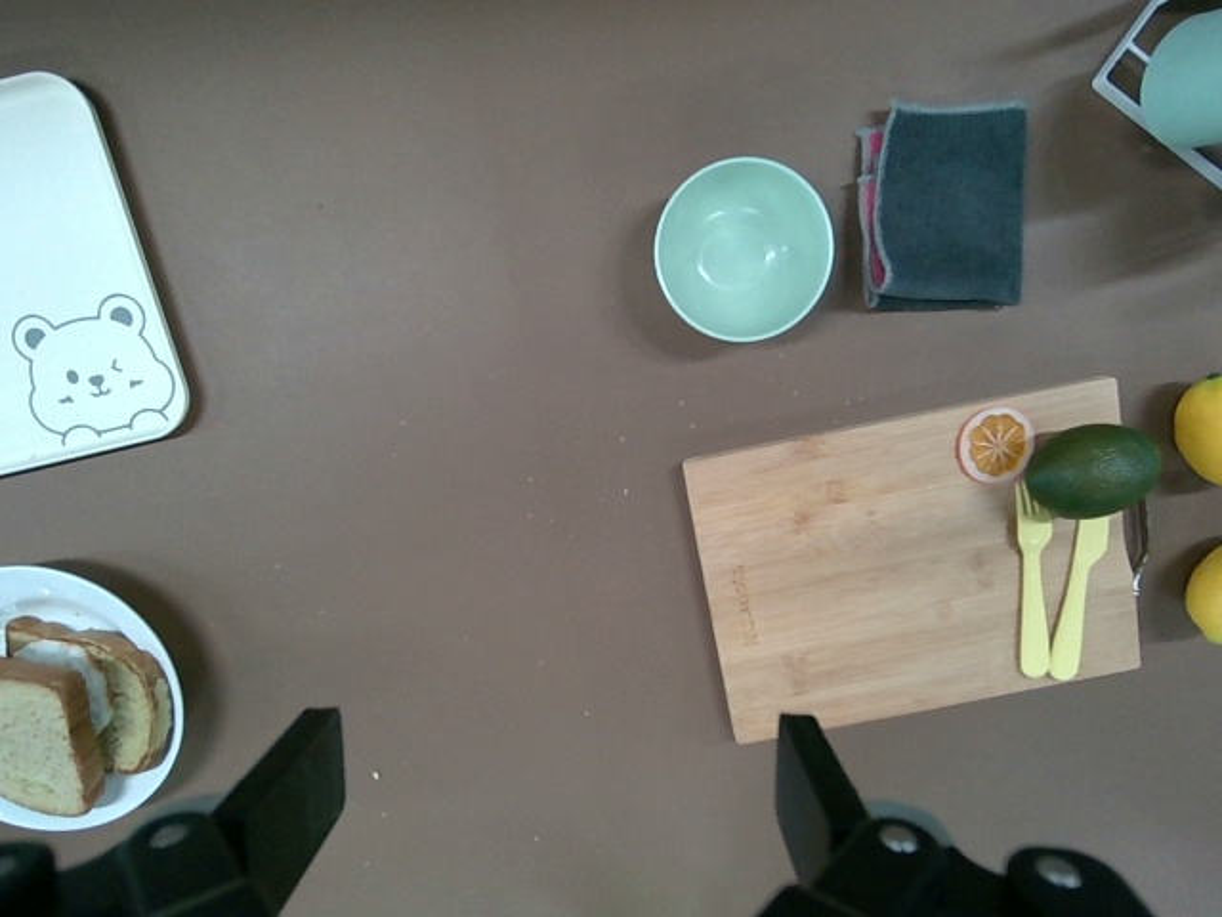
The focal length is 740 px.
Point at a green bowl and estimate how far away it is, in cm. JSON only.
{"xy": [745, 247], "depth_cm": 52.8}
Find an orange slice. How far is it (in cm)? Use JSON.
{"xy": [999, 438], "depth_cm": 54.6}
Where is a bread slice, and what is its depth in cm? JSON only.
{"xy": [52, 774], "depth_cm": 55.8}
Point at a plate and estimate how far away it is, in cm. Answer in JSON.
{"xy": [48, 593], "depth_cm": 57.6}
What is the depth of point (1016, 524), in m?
0.560
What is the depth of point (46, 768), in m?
0.556
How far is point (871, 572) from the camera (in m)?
0.571
